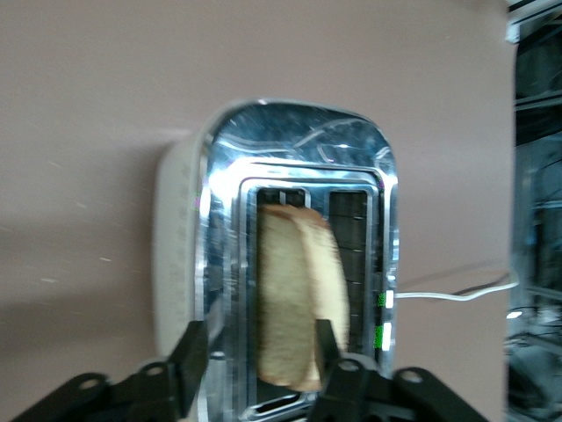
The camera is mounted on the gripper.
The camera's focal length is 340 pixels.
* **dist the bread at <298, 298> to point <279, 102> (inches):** 4.5
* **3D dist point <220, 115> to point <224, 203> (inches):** 1.9
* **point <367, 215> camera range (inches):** 9.5
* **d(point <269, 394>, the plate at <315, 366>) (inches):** No plate in this image
